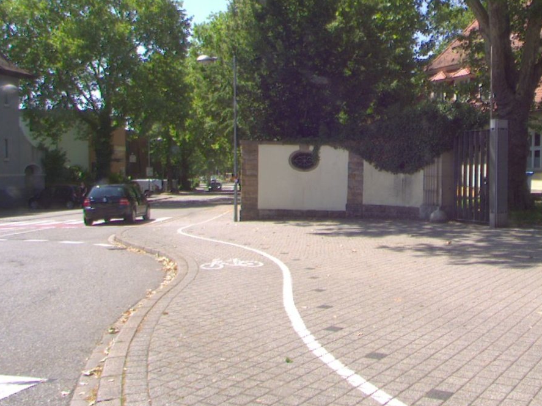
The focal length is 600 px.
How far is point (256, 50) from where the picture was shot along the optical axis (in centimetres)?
2364

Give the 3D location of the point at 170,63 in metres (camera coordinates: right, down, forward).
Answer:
(-7.14, -9.87, 45.47)

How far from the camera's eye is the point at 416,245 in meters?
13.0

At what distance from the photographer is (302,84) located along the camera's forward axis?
2585 centimetres

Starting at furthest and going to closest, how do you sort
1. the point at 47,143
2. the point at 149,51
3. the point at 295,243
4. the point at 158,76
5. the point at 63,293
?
the point at 47,143 > the point at 158,76 > the point at 149,51 > the point at 295,243 > the point at 63,293

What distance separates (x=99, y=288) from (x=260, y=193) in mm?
13311

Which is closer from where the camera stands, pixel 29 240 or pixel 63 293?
pixel 63 293

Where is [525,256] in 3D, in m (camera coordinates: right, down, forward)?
(4.85, 1.00, 10.90)

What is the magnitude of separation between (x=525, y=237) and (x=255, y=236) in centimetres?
682

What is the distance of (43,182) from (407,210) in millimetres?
33679

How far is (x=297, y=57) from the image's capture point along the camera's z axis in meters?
21.7

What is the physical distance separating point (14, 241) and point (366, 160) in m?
10.9

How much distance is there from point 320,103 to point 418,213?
598 centimetres

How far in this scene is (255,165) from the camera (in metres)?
22.1

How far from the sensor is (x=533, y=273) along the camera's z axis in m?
8.90

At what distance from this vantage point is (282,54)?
74.3ft

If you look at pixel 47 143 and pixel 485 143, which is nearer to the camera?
pixel 485 143

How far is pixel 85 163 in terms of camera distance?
5540cm

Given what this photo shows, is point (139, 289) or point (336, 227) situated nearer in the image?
point (139, 289)

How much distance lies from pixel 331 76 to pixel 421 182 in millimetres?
5931

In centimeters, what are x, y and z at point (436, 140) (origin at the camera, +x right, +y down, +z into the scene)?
(517, -189, 1815)

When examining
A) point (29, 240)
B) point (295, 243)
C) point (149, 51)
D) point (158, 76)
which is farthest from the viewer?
point (158, 76)

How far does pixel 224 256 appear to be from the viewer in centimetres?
1167
